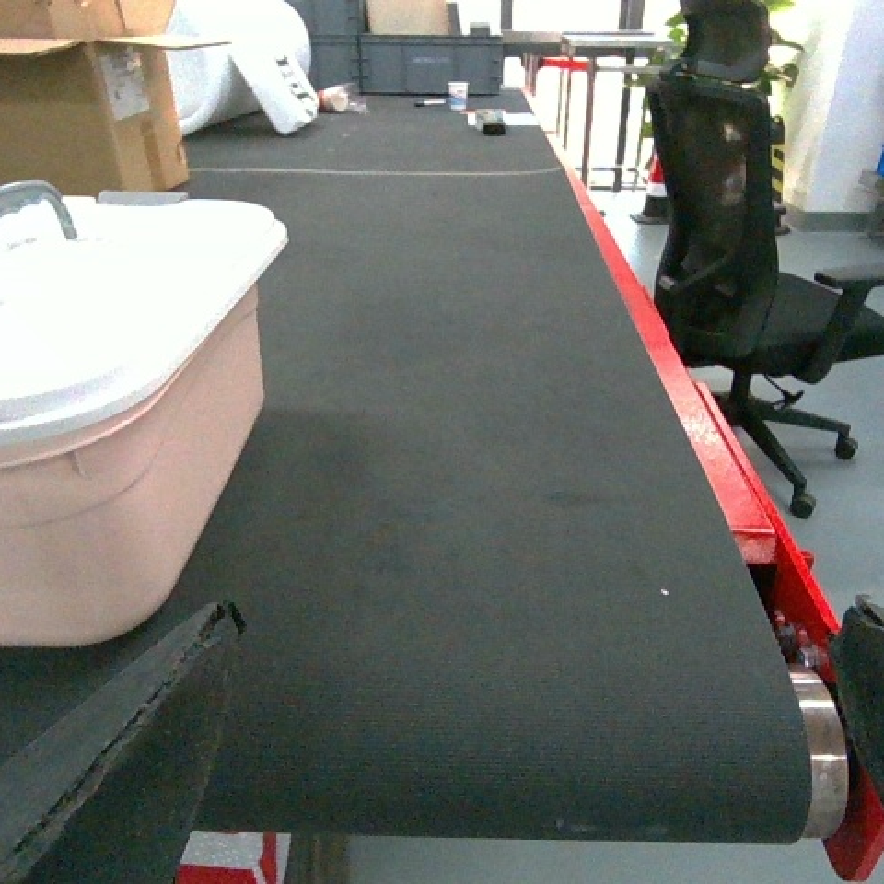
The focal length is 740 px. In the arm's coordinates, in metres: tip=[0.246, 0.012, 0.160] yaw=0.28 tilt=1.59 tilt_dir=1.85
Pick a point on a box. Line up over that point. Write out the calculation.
Box: pixel (46, 496)
Where the gripper would land: below the picture
Offset right in the picture ~ -0.184 m
Offset up in the picture ~ 0.179 m
Picture right, in the arm's axes = (cos(yaw), sin(yaw)) = (cos(0.28), sin(0.28)) = (0.961, 0.276)
Picture up, in the arm's axes = (-sin(yaw), cos(yaw)) = (-0.276, 0.961)
Move = offset right * picture right + offset up * picture up = -0.184 * (0.961, 0.276) + 0.179 * (-0.276, 0.961) = (-0.226, 0.121) m
Target = tip + move = (0.246, 0.012) + (-0.226, 0.121) = (0.020, 0.133) m
Distance to move = sqrt((-0.226)**2 + 0.121**2) = 0.256 m
Lined up before moving (within 0.02 m)? 0.256 >= 0.02, so no
